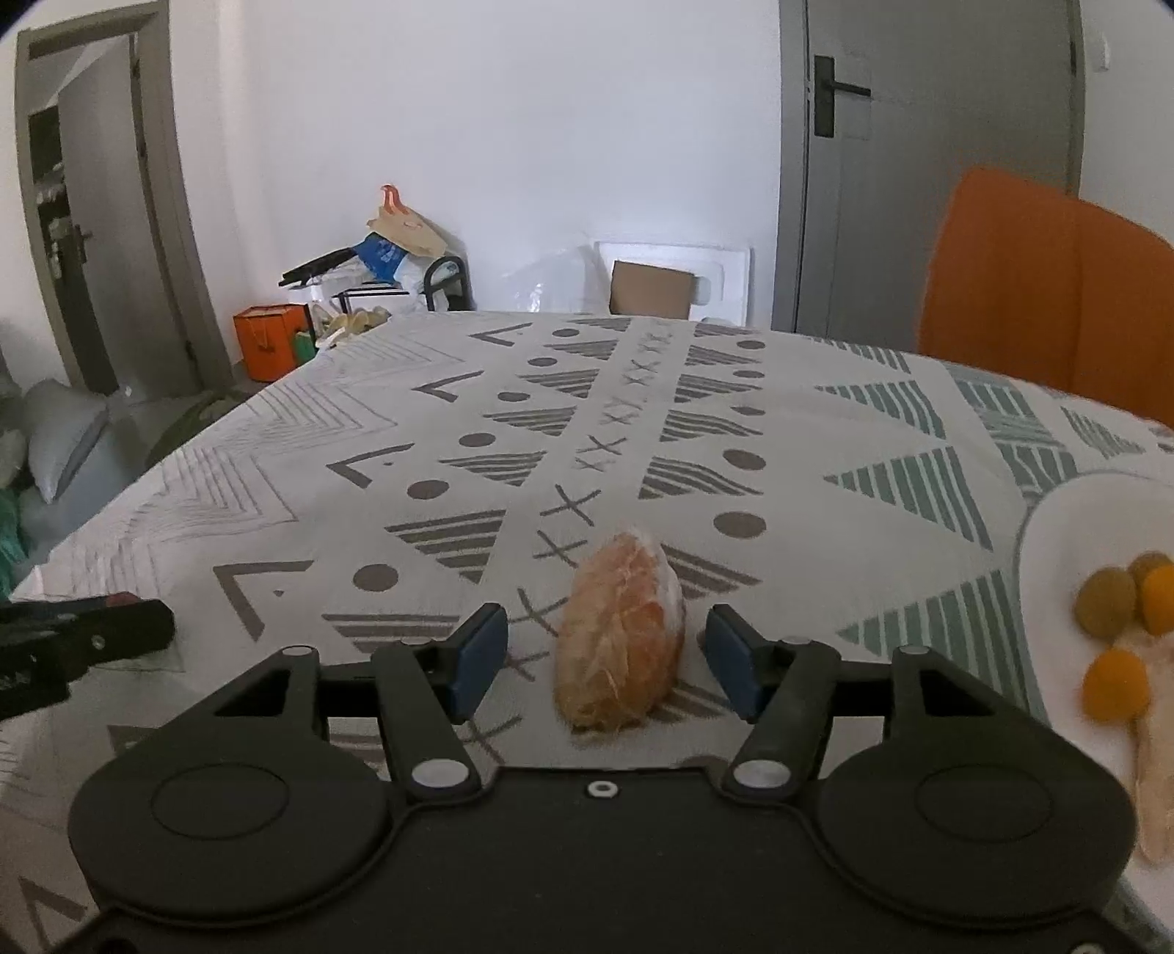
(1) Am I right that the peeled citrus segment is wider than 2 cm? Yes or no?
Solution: yes
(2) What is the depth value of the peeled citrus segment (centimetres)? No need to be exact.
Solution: approximately 14 cm
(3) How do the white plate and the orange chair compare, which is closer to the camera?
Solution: the white plate
